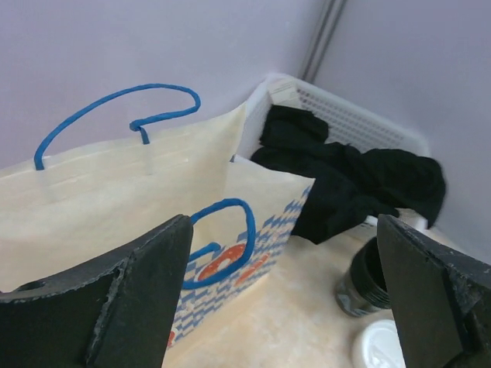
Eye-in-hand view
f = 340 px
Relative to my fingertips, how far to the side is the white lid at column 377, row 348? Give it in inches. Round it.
5 inches right to line up with the white lid at column 377, row 348.
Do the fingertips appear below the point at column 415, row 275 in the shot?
No.
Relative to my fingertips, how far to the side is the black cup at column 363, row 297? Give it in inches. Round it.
4 inches right to line up with the black cup at column 363, row 297.
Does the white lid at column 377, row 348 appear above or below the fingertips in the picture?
In the picture, the white lid at column 377, row 348 is below the fingertips.
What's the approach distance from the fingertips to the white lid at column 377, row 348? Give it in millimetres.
It's 39 millimetres.
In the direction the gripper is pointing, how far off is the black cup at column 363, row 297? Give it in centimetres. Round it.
I'd say 9 centimetres.
